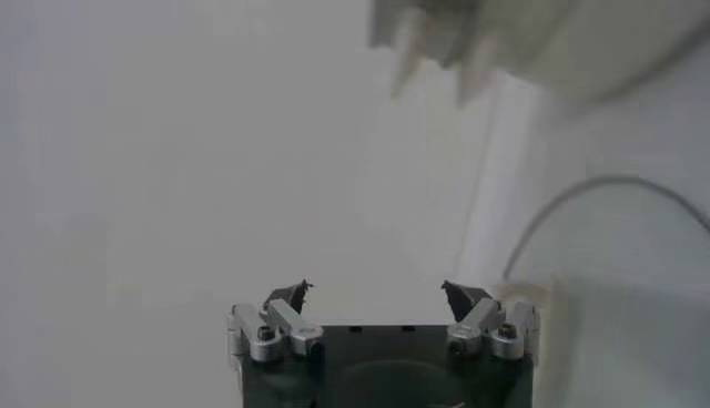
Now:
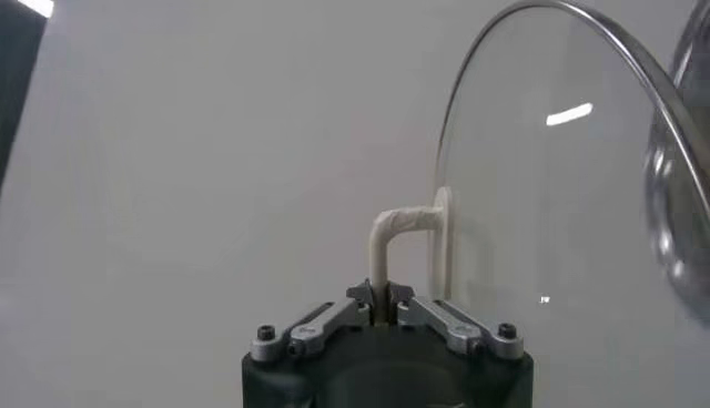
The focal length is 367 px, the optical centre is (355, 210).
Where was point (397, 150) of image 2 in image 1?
out of view
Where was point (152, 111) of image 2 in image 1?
out of view
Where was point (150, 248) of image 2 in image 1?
out of view
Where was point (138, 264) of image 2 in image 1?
out of view
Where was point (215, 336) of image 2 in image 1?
[18, 144]
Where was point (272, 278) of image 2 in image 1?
[85, 91]
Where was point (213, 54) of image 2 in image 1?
out of view
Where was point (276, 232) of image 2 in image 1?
[93, 48]
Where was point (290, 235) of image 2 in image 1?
[107, 52]
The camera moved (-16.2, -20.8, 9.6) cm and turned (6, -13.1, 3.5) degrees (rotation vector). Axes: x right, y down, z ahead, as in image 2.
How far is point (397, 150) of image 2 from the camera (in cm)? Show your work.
Same point in image 1: out of view, so can't triangulate
Estimated depth ≈ 55.9 cm
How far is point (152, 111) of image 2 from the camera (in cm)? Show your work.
Same point in image 1: out of view, so can't triangulate
Estimated depth ≈ 68.1 cm
